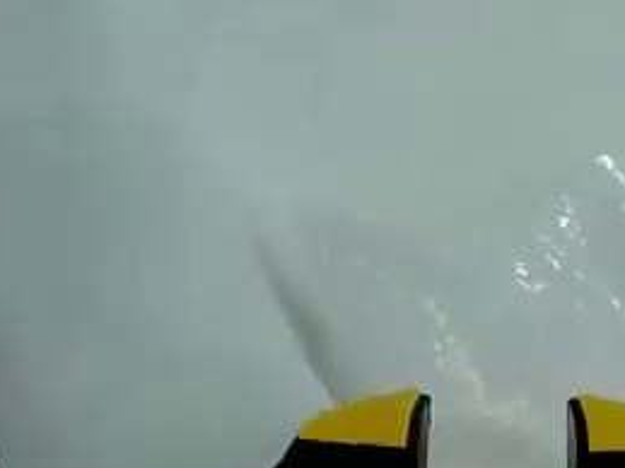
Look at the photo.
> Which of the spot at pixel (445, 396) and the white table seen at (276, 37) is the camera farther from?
The white table seen at (276, 37)
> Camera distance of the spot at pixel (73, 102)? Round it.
Around 28 cm
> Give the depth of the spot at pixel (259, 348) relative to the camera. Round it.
Around 19 cm
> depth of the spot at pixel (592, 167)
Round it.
Around 28 cm
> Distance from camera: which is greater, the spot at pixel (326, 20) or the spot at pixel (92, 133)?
The spot at pixel (326, 20)
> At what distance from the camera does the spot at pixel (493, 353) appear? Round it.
Around 20 cm
